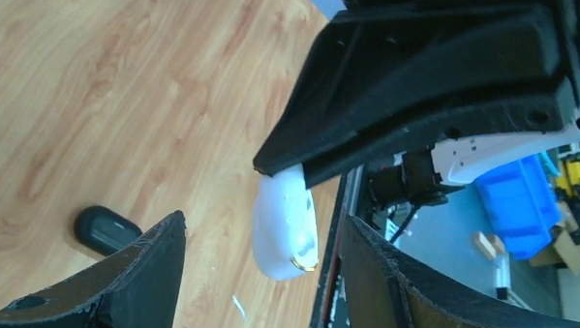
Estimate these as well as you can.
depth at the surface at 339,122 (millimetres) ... 180
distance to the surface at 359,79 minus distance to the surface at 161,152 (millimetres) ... -264
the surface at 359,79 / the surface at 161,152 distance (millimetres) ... 316
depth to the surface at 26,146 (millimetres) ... 357
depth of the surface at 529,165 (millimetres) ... 1003
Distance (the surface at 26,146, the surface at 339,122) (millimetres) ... 310
